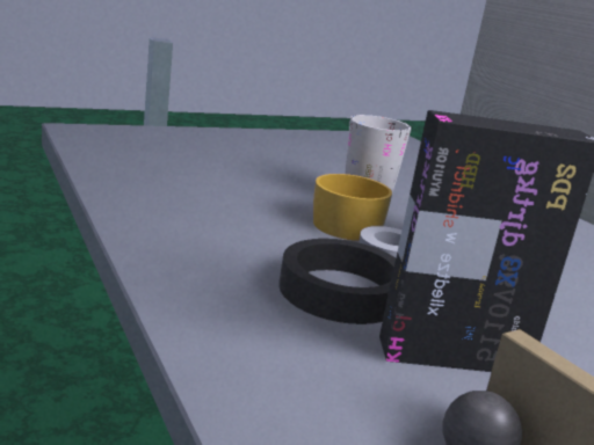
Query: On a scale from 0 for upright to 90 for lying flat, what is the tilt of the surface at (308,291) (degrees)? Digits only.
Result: 0
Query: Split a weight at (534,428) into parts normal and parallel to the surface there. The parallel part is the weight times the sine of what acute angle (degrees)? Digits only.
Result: 90
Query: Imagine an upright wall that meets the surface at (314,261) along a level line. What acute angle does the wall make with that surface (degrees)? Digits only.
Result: 0
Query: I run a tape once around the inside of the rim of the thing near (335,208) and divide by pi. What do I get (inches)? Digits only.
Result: 2.7
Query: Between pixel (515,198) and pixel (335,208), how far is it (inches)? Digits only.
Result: 9.3
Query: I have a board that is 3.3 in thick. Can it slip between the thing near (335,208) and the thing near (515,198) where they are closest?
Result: yes
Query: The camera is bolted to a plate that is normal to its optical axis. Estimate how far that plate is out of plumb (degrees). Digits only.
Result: 21
